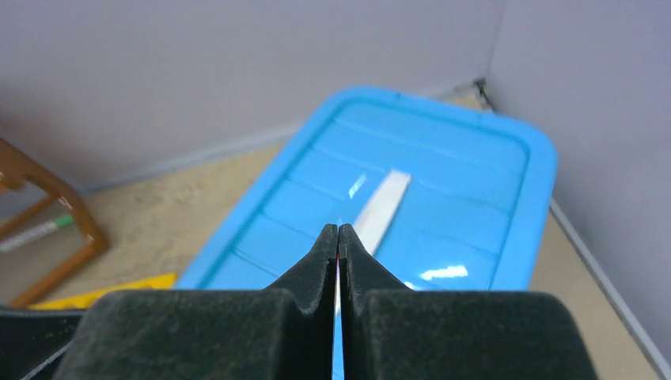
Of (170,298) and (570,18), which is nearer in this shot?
(170,298)

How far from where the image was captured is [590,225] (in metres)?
0.455

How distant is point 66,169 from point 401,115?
59.8 cm

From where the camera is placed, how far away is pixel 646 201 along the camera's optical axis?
367 millimetres

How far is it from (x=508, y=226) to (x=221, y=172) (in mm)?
479

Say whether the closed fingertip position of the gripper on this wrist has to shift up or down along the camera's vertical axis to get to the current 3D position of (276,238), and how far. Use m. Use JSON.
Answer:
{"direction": "down", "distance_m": 0.022}

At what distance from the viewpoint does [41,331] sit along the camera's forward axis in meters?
0.187

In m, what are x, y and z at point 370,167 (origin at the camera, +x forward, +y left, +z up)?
(0.318, -0.027, 0.025)

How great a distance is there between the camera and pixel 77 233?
0.564 m

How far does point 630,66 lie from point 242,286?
1.405ft

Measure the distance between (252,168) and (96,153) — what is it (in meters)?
0.269

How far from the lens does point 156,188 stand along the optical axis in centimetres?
59.7

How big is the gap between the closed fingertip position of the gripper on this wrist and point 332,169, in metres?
0.179

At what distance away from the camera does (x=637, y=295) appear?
0.403 m

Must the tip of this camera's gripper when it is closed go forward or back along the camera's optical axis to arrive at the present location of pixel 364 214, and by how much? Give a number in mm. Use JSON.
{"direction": "forward", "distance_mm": 138}

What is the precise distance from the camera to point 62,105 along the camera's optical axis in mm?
496

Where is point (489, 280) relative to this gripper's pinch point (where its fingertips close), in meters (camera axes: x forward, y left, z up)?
(0.094, -0.107, -0.046)

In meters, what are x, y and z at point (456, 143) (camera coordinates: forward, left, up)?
(0.317, -0.107, 0.047)

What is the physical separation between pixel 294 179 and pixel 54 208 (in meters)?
0.530

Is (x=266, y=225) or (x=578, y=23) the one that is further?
(x=578, y=23)

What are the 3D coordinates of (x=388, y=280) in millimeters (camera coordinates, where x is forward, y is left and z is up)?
(85, -11, -21)

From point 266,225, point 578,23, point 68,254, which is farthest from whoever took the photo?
point 68,254

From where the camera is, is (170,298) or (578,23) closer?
(170,298)

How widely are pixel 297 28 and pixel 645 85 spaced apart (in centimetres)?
41.0

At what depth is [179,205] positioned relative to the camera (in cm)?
56.8

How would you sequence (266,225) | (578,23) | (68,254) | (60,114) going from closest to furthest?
(266,225) → (578,23) → (60,114) → (68,254)

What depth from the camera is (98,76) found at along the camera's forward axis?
474 mm
